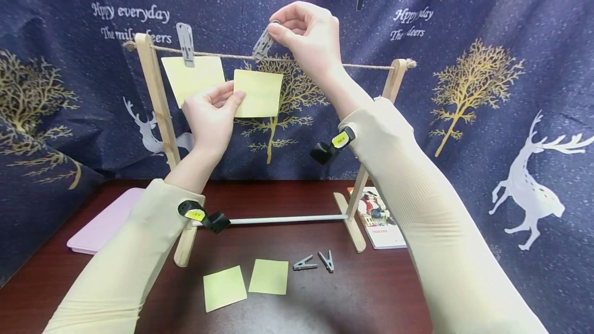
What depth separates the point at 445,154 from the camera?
0.726 meters

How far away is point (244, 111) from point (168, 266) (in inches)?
16.15

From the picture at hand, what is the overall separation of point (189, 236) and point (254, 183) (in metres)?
0.285

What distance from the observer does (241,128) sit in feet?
2.020

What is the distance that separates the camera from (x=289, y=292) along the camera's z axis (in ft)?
1.496

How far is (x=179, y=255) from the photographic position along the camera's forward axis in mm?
481

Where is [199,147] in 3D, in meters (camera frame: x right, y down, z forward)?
(-0.129, -0.029, 0.284)

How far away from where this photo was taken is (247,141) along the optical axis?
25.08 inches

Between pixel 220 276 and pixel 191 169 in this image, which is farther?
pixel 220 276

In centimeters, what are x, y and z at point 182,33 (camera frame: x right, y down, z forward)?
(-14.7, -19.1, 27.7)

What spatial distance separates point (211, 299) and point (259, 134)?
1.465 feet

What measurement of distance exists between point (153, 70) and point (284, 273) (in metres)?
0.482

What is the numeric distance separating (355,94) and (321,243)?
1.422 feet

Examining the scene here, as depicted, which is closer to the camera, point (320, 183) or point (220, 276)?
point (220, 276)

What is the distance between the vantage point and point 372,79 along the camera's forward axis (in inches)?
21.02

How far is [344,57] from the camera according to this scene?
1.712ft

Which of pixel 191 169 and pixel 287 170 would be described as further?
pixel 287 170

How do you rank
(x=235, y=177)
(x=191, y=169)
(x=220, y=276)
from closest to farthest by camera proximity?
(x=191, y=169) < (x=220, y=276) < (x=235, y=177)

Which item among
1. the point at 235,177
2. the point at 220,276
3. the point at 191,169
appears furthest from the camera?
the point at 235,177

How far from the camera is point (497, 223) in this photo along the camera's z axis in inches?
19.16

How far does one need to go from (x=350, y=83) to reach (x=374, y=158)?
0.103 m

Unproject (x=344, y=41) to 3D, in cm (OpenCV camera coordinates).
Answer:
(10.8, -32.8, 50.8)

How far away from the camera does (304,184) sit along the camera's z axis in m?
0.756
